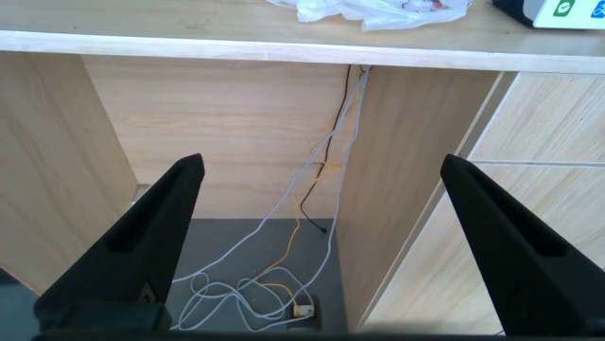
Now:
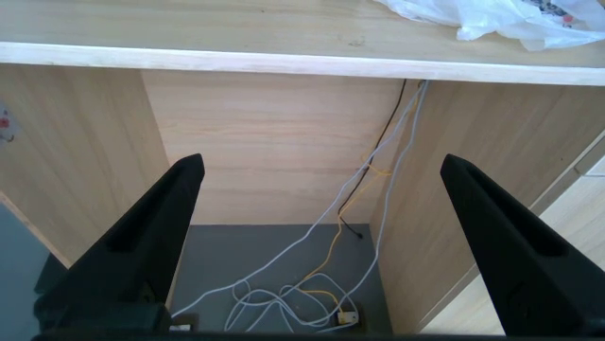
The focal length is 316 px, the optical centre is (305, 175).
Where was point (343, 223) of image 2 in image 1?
[306, 217]
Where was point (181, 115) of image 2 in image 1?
[131, 107]
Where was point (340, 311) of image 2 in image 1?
[295, 304]
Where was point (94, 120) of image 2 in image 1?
[19, 109]
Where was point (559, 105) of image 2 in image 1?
[451, 92]
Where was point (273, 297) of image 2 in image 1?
[230, 290]
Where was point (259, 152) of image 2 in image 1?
[213, 144]
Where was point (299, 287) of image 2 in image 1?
[257, 280]
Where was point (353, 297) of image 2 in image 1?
[309, 290]
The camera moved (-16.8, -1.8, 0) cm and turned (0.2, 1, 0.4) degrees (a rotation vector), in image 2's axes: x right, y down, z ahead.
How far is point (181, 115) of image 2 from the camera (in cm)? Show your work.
In image 1: (131, 107)
Lens distortion: small
Corrected for the turn = (131, 107) rotated by (-0.2, -1, -0.4) degrees = (123, 109)
Parallax in x = 123 - 181 = -58 px
Pixels from centre = 123 - 305 = -182 px
Depth = (focal length * move right - pixels from centre * move ahead) / parallax = (316 * (-16.8) - (-182) * 0) / (-58) = (-5308.8 - 0) / (-58) = -5308.8 / (-58) = 91.5 cm
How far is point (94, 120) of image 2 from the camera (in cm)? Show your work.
In image 1: (19, 109)
Lens distortion: small
Corrected for the turn = (19, 109) rotated by (-0.2, -1, -0.4) degrees = (9, 111)
Parallax in x = 9 - 94 = -85 px
Pixels from centre = 9 - 305 = -296 px
Depth = (focal length * move right - pixels from centre * move ahead) / parallax = (316 * (-16.8) - (-296) * 0) / (-85) = (-5308.8 - 0) / (-85) = -5308.8 / (-85) = 62.5 cm
